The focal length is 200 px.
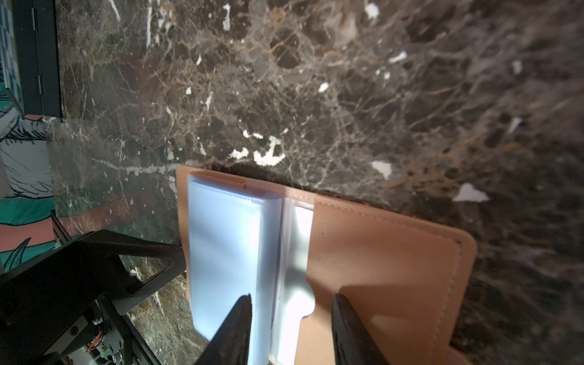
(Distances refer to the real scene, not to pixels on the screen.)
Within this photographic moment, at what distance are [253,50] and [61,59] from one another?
0.352 meters

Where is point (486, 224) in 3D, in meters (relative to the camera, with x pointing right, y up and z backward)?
(0.064, -0.011, -0.066)

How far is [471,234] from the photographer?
69mm

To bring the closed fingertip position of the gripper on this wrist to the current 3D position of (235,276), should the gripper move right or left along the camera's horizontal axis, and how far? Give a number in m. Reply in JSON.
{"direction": "left", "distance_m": 0.029}

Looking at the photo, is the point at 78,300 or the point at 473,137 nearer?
the point at 473,137

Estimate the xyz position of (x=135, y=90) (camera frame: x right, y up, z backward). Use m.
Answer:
(-0.136, 0.080, -0.180)

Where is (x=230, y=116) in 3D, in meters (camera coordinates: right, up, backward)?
(-0.035, 0.040, -0.122)

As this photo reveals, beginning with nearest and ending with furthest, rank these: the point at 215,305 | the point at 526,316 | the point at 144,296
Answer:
the point at 526,316
the point at 215,305
the point at 144,296

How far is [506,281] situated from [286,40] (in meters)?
0.120

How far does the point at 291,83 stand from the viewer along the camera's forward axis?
0.098m

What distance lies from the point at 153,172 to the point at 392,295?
0.199m

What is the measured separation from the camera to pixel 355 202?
0.089m

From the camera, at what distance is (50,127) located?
14.51 inches

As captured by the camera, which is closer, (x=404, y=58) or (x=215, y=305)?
(x=404, y=58)

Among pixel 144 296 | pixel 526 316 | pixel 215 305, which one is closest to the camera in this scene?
pixel 526 316

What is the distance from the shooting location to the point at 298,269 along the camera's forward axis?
0.342ft

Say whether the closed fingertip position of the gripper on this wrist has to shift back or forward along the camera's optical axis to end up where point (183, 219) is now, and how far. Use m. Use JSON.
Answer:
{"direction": "forward", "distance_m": 0.066}

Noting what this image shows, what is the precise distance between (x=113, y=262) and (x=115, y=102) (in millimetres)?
148

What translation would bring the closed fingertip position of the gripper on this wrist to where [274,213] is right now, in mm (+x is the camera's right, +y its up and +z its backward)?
(-8, 39, -7)

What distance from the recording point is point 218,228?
11.1cm

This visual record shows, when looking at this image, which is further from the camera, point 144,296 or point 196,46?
point 144,296

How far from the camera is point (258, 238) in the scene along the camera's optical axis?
0.100 m

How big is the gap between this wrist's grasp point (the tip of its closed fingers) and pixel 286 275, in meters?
0.015

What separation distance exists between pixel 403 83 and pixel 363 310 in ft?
0.280

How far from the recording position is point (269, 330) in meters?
0.114

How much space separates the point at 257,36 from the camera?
0.342ft

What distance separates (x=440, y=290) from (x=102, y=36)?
0.322 m
